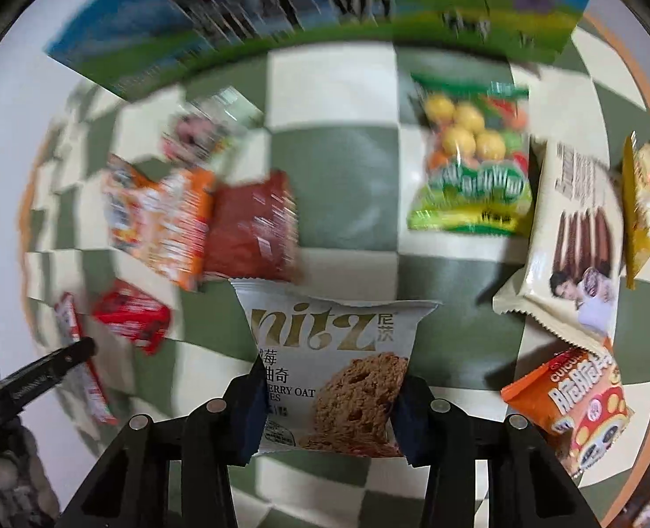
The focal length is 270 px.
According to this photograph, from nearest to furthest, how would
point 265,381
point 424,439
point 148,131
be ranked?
point 424,439 → point 265,381 → point 148,131

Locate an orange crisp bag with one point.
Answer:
[575,407]

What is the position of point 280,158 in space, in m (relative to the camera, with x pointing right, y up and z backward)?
(-0.023, 0.055, -0.133)

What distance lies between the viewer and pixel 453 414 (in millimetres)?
62

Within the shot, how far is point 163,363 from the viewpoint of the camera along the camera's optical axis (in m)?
0.16

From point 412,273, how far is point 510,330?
0.06 metres

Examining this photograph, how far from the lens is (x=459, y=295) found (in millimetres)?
116

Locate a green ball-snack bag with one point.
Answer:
(474, 160)

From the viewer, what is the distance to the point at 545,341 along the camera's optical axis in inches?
4.04

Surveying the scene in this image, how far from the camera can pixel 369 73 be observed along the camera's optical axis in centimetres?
11.8

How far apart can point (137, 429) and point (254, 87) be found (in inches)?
6.61

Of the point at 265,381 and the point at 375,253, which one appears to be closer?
the point at 265,381

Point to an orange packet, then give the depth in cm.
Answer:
(161,222), 13.8 cm

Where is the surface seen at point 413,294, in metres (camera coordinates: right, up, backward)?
(0.041, -0.014, -0.121)

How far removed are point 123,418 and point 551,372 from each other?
34.1 cm

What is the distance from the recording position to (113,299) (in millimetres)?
160

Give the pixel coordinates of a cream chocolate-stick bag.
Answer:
(572,245)

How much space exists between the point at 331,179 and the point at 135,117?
0.549 ft

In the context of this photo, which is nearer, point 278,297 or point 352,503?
point 278,297

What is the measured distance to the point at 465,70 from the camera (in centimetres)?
10.6

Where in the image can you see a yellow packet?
(647, 204)

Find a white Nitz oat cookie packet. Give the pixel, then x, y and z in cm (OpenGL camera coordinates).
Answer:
(338, 363), at (0.4, -3.3, -8.7)

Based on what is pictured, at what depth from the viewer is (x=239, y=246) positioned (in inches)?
5.49
